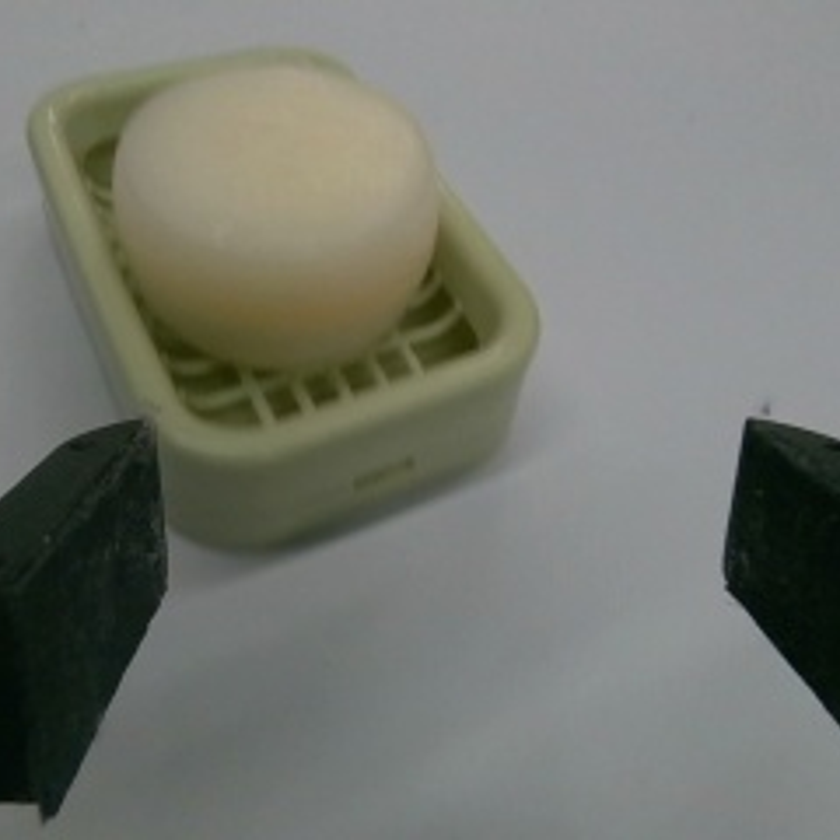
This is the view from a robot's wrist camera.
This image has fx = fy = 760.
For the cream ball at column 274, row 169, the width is 6.3 centimeters.
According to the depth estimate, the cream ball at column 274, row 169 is 14.6 centimeters from the camera.
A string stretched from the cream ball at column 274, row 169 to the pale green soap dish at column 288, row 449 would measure 5.5 centimeters.
